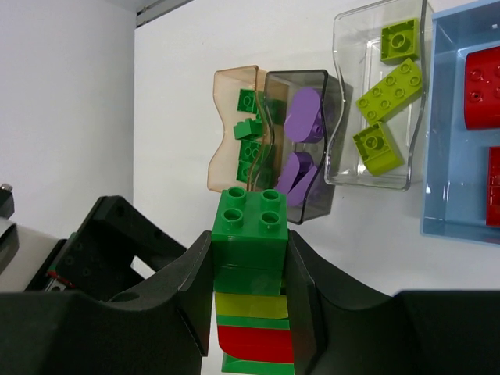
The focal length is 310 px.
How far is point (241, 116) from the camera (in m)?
0.443
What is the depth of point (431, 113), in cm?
23.2
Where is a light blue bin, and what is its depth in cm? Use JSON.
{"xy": [466, 29], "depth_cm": 23.6}
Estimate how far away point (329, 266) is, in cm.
9.6
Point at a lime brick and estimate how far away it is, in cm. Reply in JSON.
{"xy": [376, 144], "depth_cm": 31.9}
